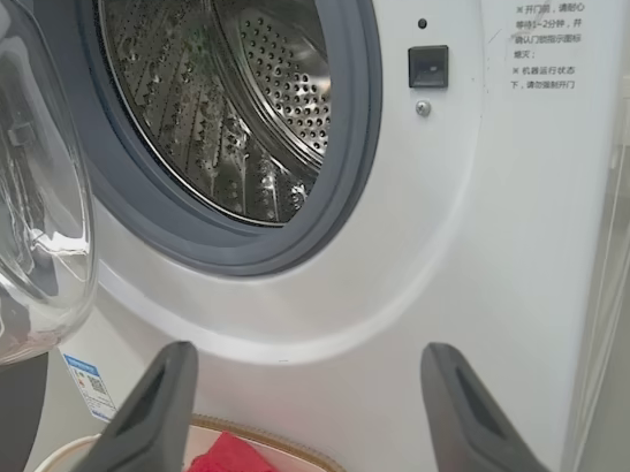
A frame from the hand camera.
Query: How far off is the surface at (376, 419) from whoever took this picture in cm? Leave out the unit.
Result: 42.6
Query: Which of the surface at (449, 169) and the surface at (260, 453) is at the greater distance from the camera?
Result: surface at (260, 453)
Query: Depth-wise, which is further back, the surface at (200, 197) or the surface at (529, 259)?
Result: surface at (200, 197)
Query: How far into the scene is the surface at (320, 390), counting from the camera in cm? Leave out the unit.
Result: 44.4
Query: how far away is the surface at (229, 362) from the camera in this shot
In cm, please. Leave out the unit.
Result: 48.8
